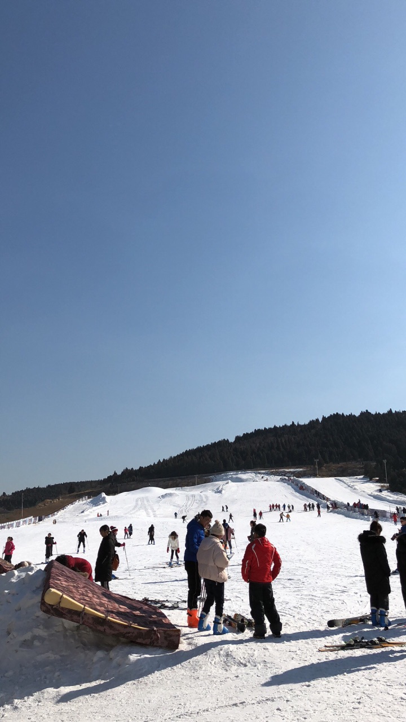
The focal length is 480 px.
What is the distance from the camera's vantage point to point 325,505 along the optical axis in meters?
47.5

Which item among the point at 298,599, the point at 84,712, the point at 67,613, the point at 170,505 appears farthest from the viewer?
the point at 170,505

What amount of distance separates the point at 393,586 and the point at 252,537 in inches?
194

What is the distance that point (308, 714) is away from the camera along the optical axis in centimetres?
368

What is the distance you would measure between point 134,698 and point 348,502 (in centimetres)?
4738

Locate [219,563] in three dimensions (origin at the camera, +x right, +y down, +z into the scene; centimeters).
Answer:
(21, 252, 591)

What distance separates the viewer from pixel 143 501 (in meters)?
62.6

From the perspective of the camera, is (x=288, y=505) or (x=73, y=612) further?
(x=288, y=505)

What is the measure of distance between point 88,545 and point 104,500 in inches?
1577

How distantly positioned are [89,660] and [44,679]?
498 mm

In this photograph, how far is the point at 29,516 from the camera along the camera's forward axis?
65.7m

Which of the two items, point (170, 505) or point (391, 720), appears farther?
point (170, 505)

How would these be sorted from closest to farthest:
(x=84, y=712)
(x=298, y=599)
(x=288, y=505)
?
(x=84, y=712) < (x=298, y=599) < (x=288, y=505)

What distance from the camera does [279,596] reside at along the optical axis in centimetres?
859

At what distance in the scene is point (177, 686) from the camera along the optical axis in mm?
4617

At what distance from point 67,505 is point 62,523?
23.3 meters

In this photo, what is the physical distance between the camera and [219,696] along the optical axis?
4250 millimetres

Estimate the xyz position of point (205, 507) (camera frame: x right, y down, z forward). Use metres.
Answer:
(0.27, 15.62, 50.56)

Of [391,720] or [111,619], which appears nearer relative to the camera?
[391,720]

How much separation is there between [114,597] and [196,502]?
54.7 metres

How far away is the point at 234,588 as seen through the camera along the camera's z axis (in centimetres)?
987

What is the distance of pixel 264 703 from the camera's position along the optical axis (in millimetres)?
4008

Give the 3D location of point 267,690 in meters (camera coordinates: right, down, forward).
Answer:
(0.58, 2.94, 4.25)
